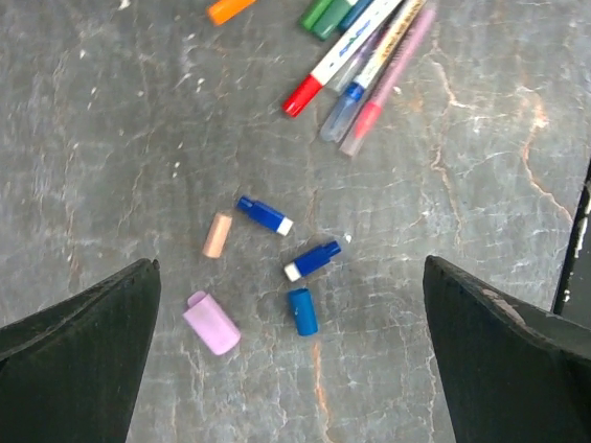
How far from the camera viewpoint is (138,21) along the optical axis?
30.9 centimetres

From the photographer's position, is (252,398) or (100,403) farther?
(252,398)

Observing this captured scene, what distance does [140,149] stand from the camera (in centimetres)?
31.6

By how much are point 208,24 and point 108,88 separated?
0.272 ft

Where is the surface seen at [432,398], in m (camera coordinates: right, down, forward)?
(0.102, 0.132, 0.338)

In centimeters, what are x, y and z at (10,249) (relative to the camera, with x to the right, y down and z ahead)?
(-20.3, 2.0, 32.0)

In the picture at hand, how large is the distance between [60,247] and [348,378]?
0.752 feet

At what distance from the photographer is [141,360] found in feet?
0.433

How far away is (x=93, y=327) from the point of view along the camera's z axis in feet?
0.326

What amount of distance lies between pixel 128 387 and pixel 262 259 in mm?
206

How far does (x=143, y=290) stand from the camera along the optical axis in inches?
5.23

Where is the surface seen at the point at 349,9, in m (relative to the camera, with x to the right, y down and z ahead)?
(0.037, -0.143, 0.302)

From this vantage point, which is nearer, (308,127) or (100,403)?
(100,403)

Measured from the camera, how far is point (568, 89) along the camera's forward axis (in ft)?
1.052

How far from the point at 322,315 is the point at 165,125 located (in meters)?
0.175

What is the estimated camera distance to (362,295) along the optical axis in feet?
1.082

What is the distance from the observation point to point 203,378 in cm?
33.2

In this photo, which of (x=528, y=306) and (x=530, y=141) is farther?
(x=530, y=141)

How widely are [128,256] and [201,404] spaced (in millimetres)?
121

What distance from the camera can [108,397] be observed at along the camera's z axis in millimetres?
107

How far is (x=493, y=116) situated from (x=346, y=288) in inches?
6.39
